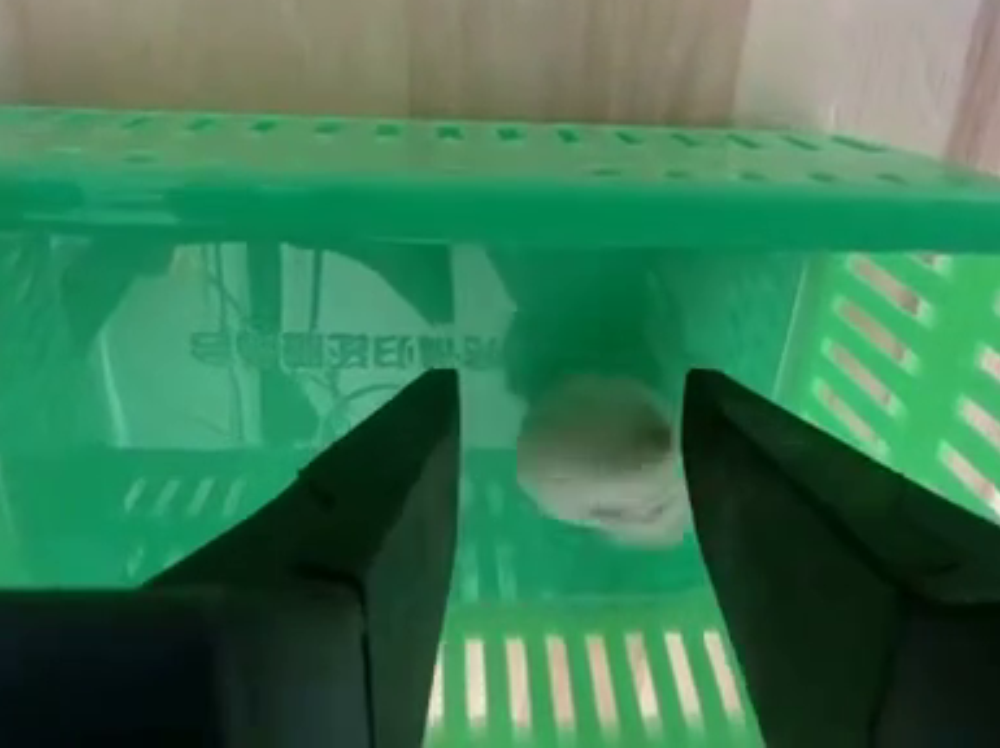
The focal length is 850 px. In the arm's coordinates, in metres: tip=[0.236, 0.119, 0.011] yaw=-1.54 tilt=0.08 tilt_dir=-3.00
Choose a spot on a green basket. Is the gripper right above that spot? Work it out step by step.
Green basket: pixel (53, 315)
Going straight down, the gripper lands at: (582, 346)
Gap right in the image ≈ -0.074 m
Gap up in the image ≈ 0.007 m
Image right, in the arm's axes = (cos(yaw), sin(yaw)) = (cos(-1.54), sin(-1.54)) = (0.031, -1.000)
Image up, in the arm's axes = (-sin(yaw), cos(yaw)) = (1.000, 0.031)
Move = gap right × image right + gap up × image up = -0.074 × (0.031, -1.000) + 0.007 × (1.000, 0.031) = (0.005, 0.074) m
New position = tip + move = (0.236, 0.119) + (0.005, 0.074) = (0.241, 0.193) m
Distance to move = √(0.005² + 0.074²) = 0.074 m
Lined up (within 0.02 m)? 0.074 ≥ 0.02, so no
